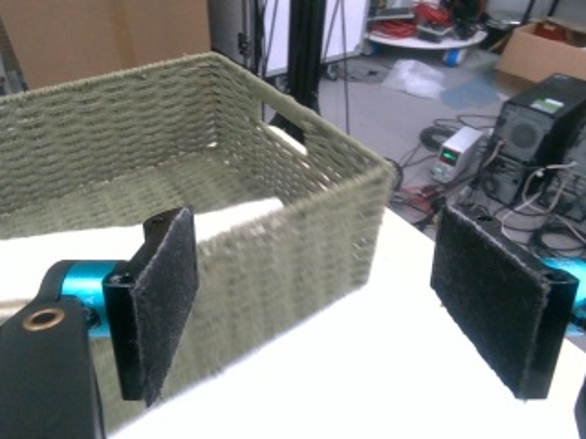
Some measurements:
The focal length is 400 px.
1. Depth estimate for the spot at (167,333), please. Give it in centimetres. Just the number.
8.0
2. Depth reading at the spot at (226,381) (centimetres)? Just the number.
27.7
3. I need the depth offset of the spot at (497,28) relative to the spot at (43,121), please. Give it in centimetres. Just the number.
236.5
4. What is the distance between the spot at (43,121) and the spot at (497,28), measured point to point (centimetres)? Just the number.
309.5
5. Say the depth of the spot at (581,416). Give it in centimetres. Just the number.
6.9
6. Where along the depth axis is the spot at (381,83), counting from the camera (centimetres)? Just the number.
235.7
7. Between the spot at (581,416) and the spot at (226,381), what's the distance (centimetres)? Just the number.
24.3
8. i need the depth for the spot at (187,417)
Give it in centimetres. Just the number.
25.7
